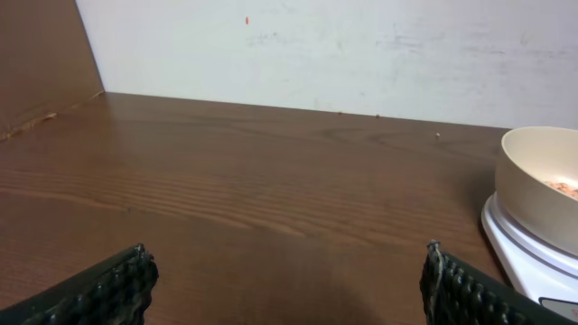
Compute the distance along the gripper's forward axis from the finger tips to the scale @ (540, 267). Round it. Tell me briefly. Estimated 13 centimeters.
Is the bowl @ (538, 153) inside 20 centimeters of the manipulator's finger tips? no
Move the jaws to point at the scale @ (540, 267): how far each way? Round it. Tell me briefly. 23 centimeters right and 13 centimeters down, roughly.
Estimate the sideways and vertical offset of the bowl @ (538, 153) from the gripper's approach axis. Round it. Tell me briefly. Go 29 centimeters right and 7 centimeters down.
